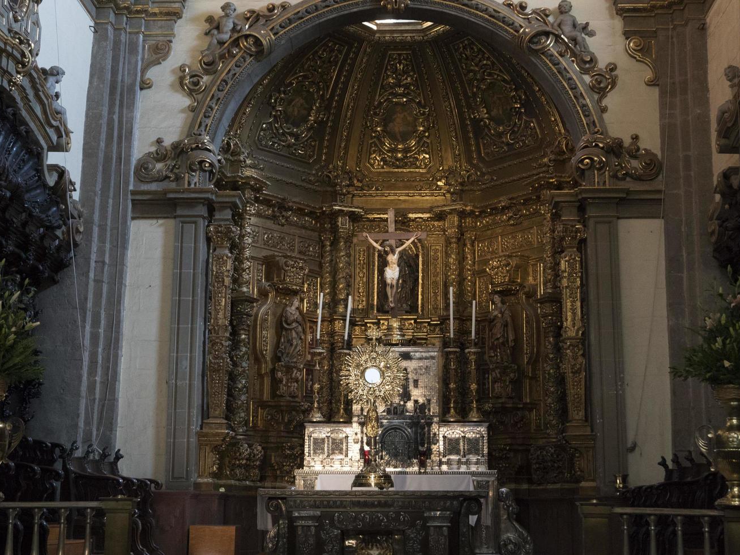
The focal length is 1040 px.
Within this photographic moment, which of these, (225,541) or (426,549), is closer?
(426,549)

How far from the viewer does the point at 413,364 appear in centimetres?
1576

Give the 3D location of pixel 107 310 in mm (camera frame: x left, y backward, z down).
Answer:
(3456, -13651, 428)

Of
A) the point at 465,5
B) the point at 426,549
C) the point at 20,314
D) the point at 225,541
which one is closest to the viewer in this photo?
the point at 20,314

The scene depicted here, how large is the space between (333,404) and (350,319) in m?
1.40

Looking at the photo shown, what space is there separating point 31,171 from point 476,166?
302 inches

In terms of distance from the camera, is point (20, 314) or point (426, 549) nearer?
point (20, 314)

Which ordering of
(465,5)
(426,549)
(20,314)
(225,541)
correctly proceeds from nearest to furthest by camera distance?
(20,314) < (426,549) < (225,541) < (465,5)

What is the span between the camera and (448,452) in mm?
14393

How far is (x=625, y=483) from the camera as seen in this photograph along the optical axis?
12796mm

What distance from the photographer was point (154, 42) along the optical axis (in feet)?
48.5

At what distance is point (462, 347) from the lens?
1651cm

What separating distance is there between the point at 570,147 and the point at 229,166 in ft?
16.3

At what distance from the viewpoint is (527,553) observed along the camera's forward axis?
11.3 metres

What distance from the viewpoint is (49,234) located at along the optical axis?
12340 millimetres

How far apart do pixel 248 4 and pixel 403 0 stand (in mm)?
2253

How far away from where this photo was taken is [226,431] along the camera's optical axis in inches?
537

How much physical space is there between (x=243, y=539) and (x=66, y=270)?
440 cm

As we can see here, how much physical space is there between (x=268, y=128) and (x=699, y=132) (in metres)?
6.41

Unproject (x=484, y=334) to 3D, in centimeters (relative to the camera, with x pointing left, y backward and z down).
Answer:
(-182, -1641, 90)

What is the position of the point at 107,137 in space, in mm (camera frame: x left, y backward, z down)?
(3571, -14105, -1897)

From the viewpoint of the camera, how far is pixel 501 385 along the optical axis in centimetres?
1565

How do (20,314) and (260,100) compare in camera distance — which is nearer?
(20,314)
